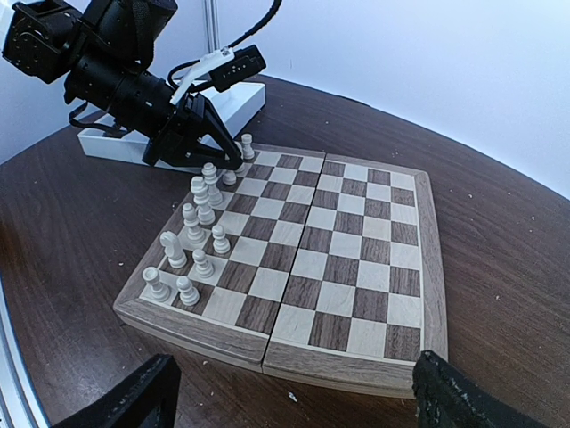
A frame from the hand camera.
the dark wooden table located at (499, 268) depth estimate:
291 mm
camera proximity pixel (312, 314) vs pixel (288, 218):
pixel (312, 314)
3D distance between the dark wooden table located at (499, 268) and pixel (312, 314):
235 mm
viewer distance to pixel (244, 307):
236 mm
pixel (151, 386) or pixel (487, 313) in front:
pixel (151, 386)
